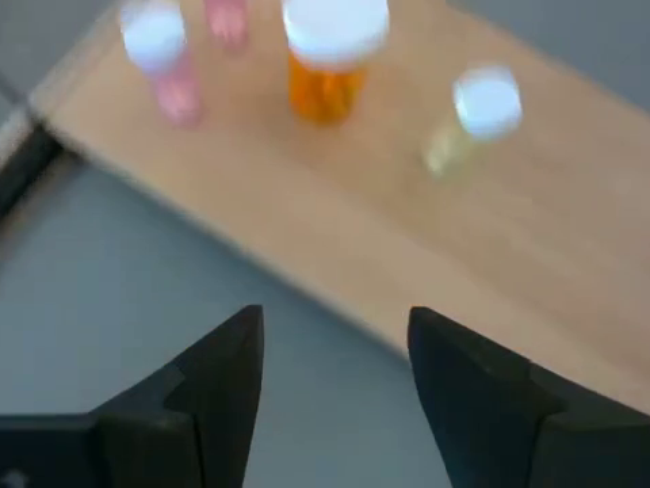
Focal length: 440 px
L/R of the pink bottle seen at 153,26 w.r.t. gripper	Left
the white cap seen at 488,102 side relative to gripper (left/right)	Right
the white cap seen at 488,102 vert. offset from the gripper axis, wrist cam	Up by 2 inches
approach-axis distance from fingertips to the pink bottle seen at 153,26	4 inches
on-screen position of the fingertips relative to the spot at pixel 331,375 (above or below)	Above
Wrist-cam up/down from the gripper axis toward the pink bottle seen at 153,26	Up
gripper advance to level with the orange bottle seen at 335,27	4 inches
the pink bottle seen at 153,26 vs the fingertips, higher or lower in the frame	Higher
